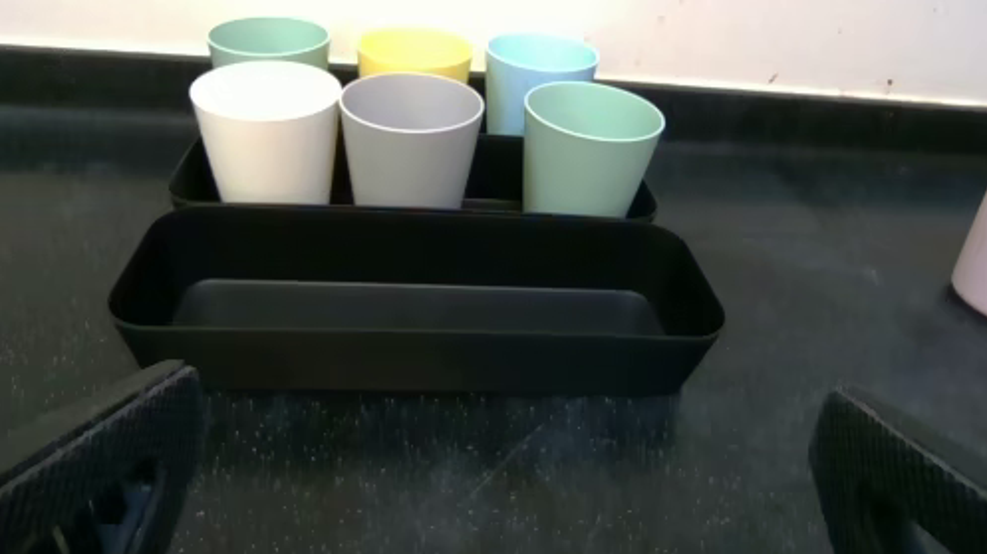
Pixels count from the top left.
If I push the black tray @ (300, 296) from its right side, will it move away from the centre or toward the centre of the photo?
Away from the centre
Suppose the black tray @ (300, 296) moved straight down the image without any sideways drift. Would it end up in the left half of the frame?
Yes
